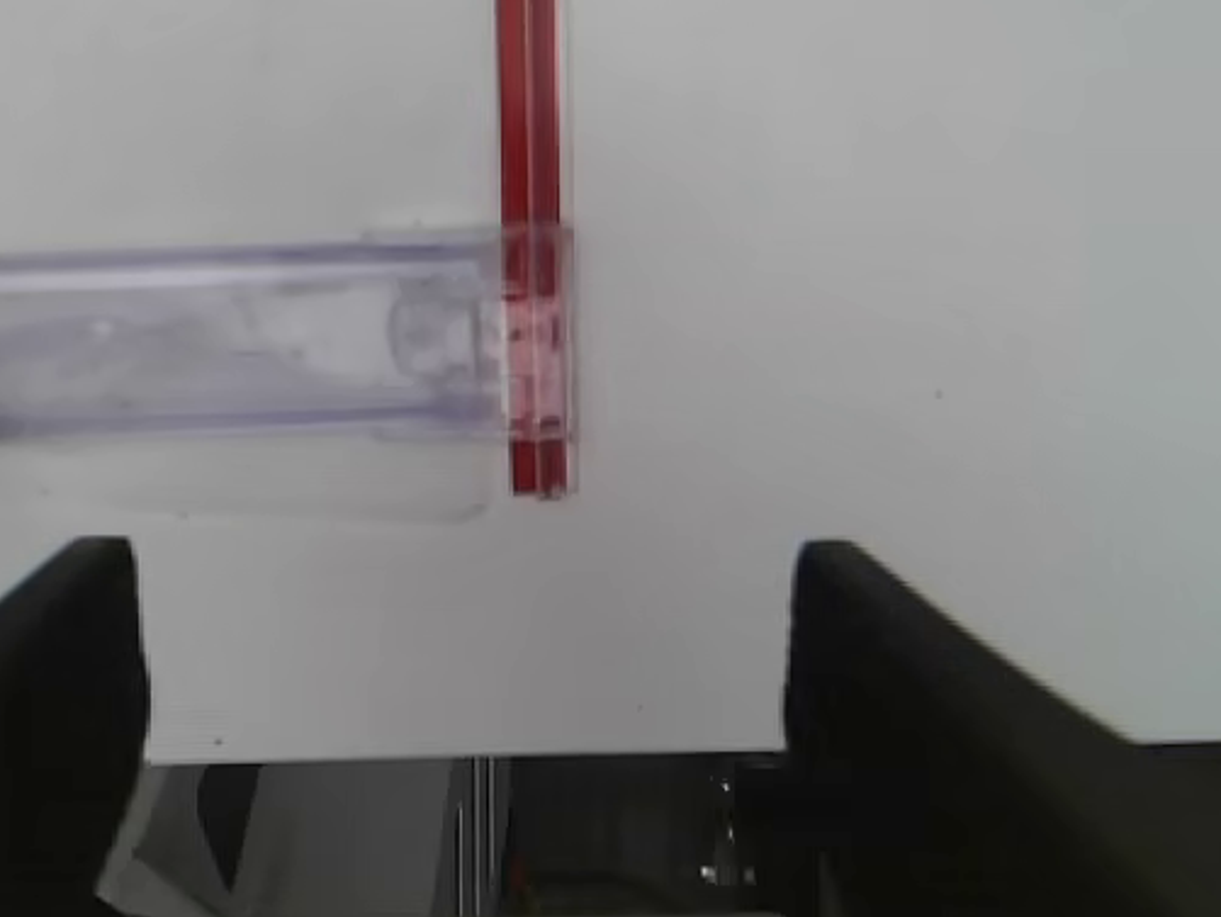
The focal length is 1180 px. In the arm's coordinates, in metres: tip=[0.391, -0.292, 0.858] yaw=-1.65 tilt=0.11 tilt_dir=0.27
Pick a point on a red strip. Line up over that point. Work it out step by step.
Red strip: pixel (519, 176)
Where the gripper would land: (484, 344)
Offset right in the image ~ 0.006 m
Offset up in the image ~ 0.031 m
Image right, in the arm's axes = (cos(yaw), sin(yaw)) = (cos(-1.65), sin(-1.65)) = (-0.079, -0.997)
Image up, in the arm's axes = (-sin(yaw), cos(yaw)) = (0.997, -0.079)
Move = offset right * image right + offset up * image up = 0.006 * (-0.079, -0.997) + 0.031 * (0.997, -0.079) = (0.030, -0.008) m
New position = tip + move = (0.391, -0.292) + (0.030, -0.008) = (0.421, -0.300) m
Distance to move = sqrt(0.030**2 + (-0.008)**2) = 0.031 m
Lined up to begin with (within 0.02 m)? 0.031 >= 0.02, so no
